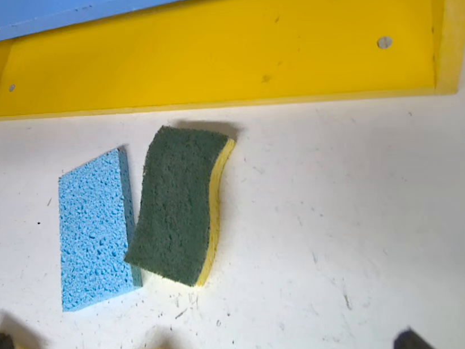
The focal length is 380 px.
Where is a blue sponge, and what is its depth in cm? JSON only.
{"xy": [95, 189], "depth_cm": 35.3}
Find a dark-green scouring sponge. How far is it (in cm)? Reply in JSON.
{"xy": [174, 241], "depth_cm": 28.9}
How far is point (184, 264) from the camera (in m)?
0.28
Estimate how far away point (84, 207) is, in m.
0.35
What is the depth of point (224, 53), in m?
0.34
